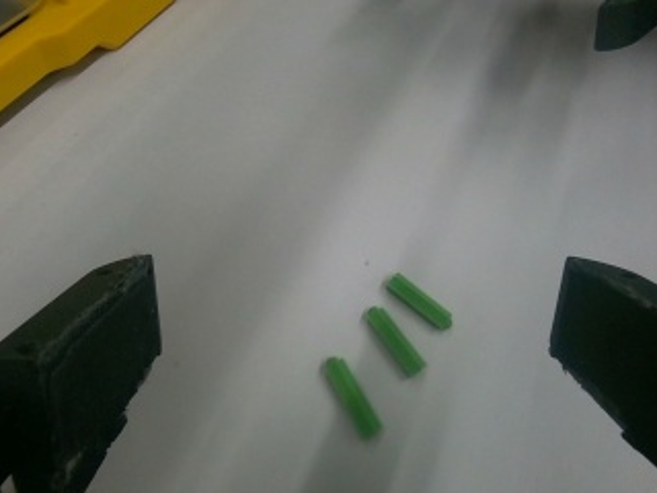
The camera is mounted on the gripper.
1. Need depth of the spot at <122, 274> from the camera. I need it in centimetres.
Looks like 8.1 centimetres.
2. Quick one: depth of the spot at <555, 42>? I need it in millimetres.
The depth is 252 millimetres.
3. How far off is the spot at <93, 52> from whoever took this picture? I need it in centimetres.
20.1 centimetres or so.
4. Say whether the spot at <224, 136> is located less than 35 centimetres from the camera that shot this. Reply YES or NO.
YES
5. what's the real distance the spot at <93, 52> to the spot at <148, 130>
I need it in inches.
Close to 2.2 inches.
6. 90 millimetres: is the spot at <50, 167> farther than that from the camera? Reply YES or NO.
YES
